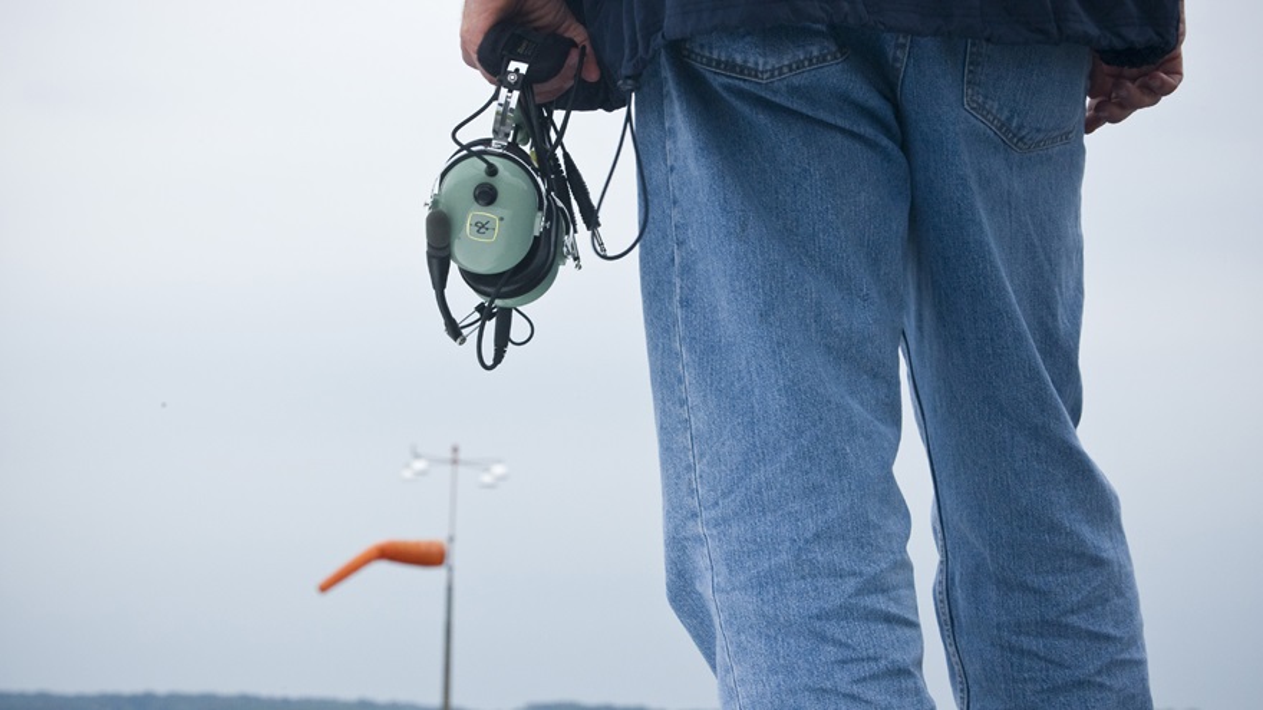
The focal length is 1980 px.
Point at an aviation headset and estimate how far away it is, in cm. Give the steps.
Location: (511, 194)
Endpoints: (482, 366), (537, 33)
Apparent size = √((537 - 482)² + (366 - 33)²) = 338 px
Actual size ≈ 22.8 cm
Depth = focal length · actual size / apparent size = 1980 · 22.8 / 338 = 133.6 cm
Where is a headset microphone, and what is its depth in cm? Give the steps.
Location: (441, 266)
Endpoints: (432, 202), (458, 344)
Apparent size = √((458 - 432)² + (344 - 202)²) = 144 px
Actual size ≈ 9.7 cm
Depth = focal length · actual size / apparent size = 1980 · 9.7 / 144 = 133.4 cm
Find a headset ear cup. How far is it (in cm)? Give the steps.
Location: (527, 266)
Endpoints: (482, 297), (569, 228)
Apparent size = √((569 - 482)² + (297 - 228)²) = 111 px
Actual size ≈ 7.5 cm
Depth = focal length · actual size / apparent size = 1980 · 7.5 / 111 = 133.8 cm
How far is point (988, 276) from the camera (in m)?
1.21
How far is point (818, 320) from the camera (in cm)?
114.5
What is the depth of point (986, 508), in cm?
124.4
